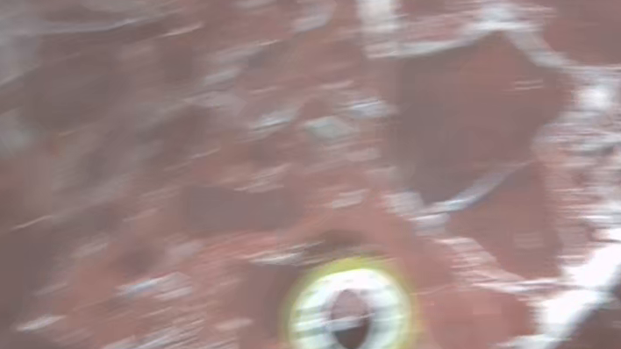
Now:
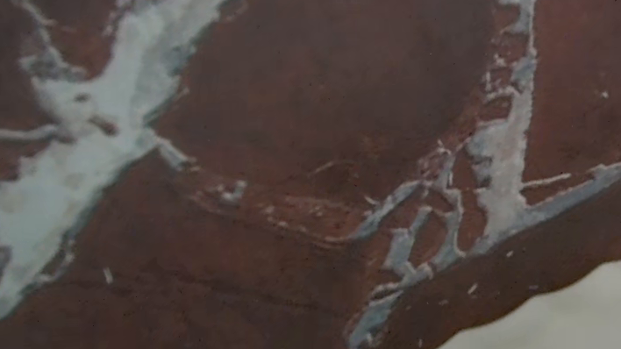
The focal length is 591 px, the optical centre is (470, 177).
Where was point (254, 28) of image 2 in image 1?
out of view
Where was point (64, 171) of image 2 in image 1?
[578, 299]
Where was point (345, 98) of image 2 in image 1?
out of view
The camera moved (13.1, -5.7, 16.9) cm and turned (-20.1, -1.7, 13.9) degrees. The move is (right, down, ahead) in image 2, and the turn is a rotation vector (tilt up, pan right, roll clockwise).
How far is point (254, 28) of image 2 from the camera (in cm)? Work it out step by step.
Same point in image 1: out of view, so can't triangulate
Depth by eye: about 11.1 cm
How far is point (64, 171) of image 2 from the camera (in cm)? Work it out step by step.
Same point in image 1: (578, 299)
Lens distortion: small, but non-square pixels can throw off triangulation
Depth by eye: about 10.5 cm
